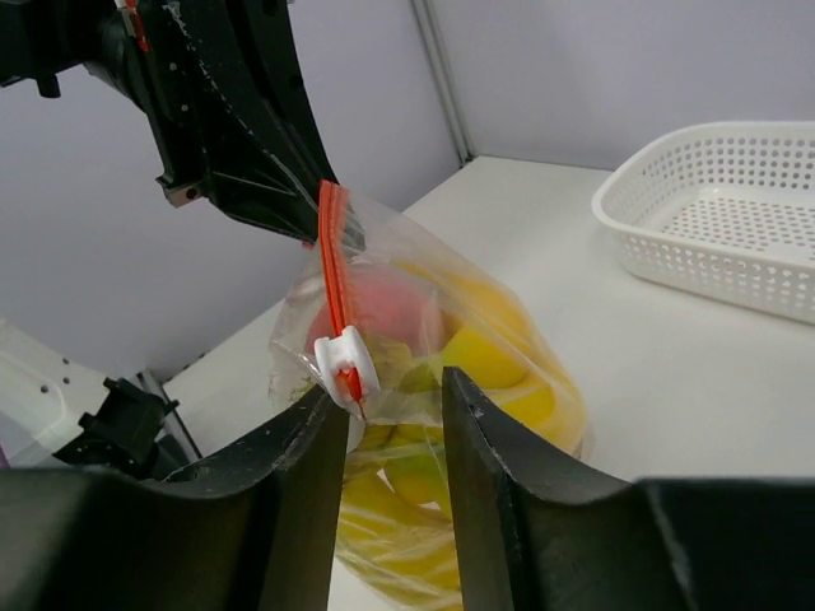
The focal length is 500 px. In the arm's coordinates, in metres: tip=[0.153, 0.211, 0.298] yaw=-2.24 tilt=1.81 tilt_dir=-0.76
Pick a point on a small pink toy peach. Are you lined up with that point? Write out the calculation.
Small pink toy peach: at (383, 312)
Spot straight below the gripper: below the picture
Offset right in the picture ≈ -0.003 m
Offset up in the picture ≈ 0.027 m
Picture right, in the arm's axes = (cos(yaw), sin(yaw)) = (cos(-2.24), sin(-2.24)) = (-0.620, -0.784)
Picture up, in the arm's axes = (-sin(yaw), cos(yaw)) = (0.784, -0.620)
Move = offset right × picture right + offset up × picture up = -0.003 × (-0.620, -0.784) + 0.027 × (0.784, -0.620) = (0.023, -0.014) m
Goal = tip + move = (0.153, 0.211) + (0.023, -0.014) = (0.176, 0.197) m
Length of the move = √(0.023² + (-0.014)²) = 0.027 m
Lined up (within 0.02 m)? 0.027 ≥ 0.02, so no
